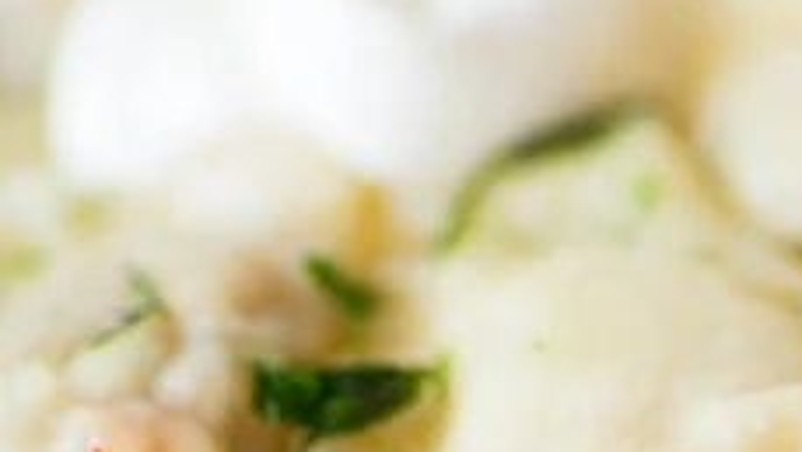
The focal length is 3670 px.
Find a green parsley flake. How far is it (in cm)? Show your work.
Position in the image: (534, 155)
Opposite edges: (436, 240), (649, 103)
Span in the image = √((649 − 436)² + (240 − 103)²) = 253 px
True span ≈ 2.4 cm
Depth = focal length × true span ÷ span in the image = 3670 × 2.4 ÷ 253 = 34.8 cm
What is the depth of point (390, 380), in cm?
32.3
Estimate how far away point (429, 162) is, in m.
0.343
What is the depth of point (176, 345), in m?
0.322
